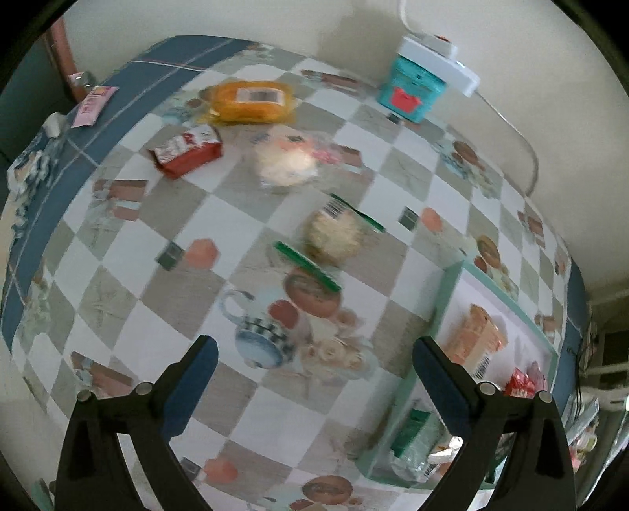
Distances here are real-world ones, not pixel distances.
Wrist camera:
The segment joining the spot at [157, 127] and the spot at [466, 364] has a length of 441 mm.
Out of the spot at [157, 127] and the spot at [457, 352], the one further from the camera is the spot at [157, 127].
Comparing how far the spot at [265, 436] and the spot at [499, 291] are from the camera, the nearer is the spot at [265, 436].
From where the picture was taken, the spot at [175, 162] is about 192 mm away.
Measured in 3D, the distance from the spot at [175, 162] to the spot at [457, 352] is 328 mm.
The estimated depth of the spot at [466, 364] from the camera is 177 mm.
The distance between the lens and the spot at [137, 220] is 195 mm.
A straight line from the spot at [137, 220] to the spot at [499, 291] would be 403 mm long.
